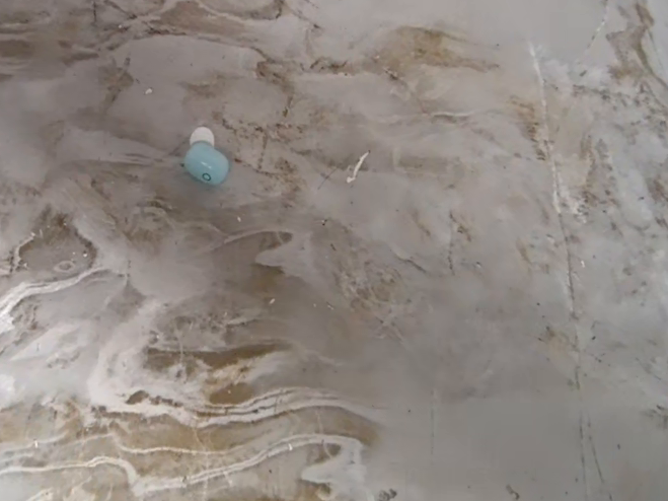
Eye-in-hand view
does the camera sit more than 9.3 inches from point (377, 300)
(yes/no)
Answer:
Yes
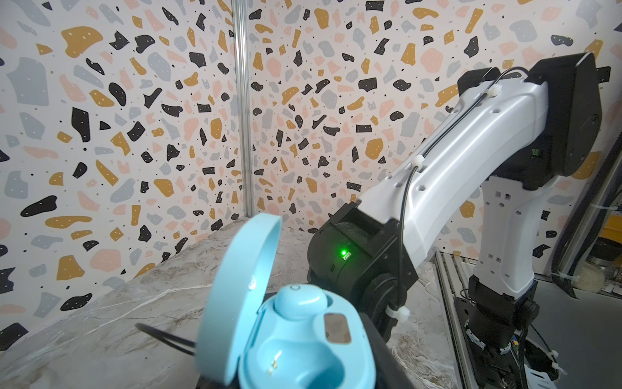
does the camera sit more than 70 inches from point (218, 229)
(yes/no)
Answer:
No
